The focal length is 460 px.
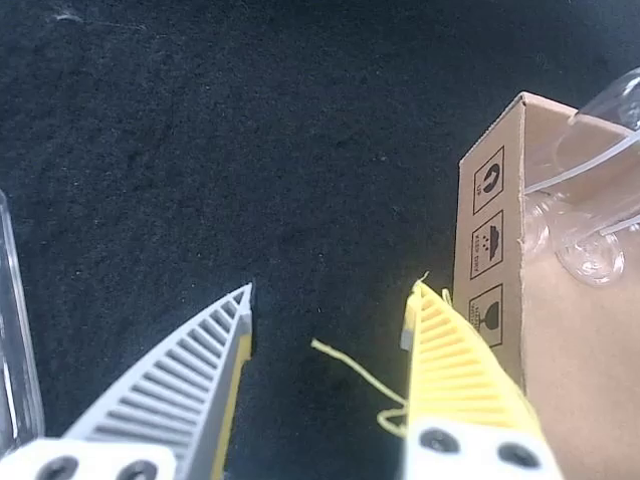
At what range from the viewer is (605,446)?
0.19 m

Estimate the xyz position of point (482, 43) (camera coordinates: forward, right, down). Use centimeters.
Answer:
(27.9, 9.8, -11.9)

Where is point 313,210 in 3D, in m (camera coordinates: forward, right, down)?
(0.206, -0.003, -0.013)

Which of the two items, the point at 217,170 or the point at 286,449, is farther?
the point at 217,170

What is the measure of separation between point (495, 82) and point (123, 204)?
0.701 feet

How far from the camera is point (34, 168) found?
0.19 metres

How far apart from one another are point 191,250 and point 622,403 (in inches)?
7.67

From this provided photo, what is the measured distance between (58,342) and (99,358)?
0.051ft

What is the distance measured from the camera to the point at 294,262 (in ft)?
0.63

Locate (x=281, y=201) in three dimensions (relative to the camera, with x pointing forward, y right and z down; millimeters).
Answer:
(204, -17, -17)

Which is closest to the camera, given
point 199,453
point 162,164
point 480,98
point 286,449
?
point 199,453

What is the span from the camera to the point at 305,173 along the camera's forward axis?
21.3cm

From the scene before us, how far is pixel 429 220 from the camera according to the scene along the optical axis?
217 mm

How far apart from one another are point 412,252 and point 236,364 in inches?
4.68

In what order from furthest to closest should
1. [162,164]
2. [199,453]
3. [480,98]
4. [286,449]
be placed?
[480,98], [162,164], [286,449], [199,453]

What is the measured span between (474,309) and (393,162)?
8.6 cm

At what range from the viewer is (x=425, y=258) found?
208 mm

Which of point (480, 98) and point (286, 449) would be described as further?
point (480, 98)

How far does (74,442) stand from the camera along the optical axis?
7.1 centimetres

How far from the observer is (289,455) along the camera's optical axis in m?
0.16

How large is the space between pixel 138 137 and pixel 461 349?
6.46 inches

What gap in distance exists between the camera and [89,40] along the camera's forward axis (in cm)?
21.8

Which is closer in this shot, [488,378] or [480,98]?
[488,378]
